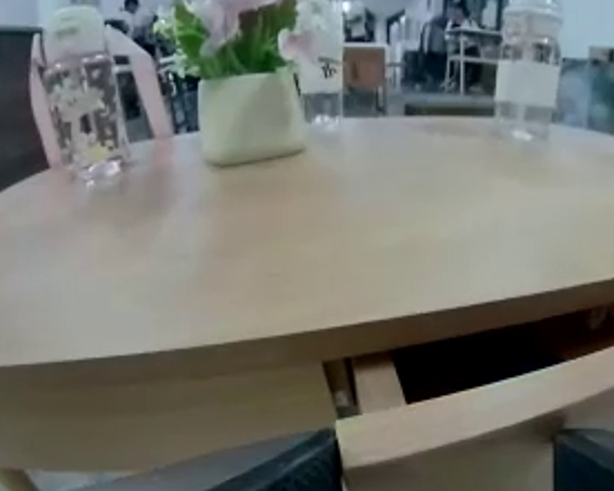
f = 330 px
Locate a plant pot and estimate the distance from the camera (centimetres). (x=250, y=112), 29.9 centimeters
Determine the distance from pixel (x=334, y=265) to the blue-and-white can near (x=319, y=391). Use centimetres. Blue-and-white can not visible.
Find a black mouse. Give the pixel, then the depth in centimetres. No black mouse in this image.
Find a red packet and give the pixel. No red packet in view.
